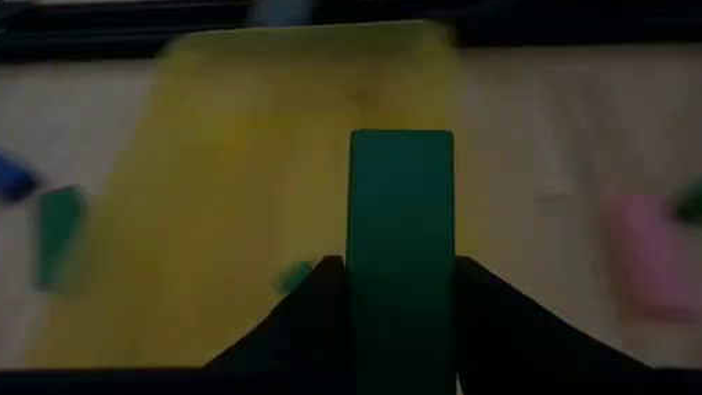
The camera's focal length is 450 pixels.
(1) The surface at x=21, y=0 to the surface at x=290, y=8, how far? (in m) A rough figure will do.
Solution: 0.33 m
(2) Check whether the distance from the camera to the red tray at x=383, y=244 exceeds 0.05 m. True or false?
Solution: I don't see a red tray.
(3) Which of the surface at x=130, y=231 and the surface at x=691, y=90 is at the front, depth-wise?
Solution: the surface at x=130, y=231
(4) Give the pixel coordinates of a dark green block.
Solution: x=401, y=256
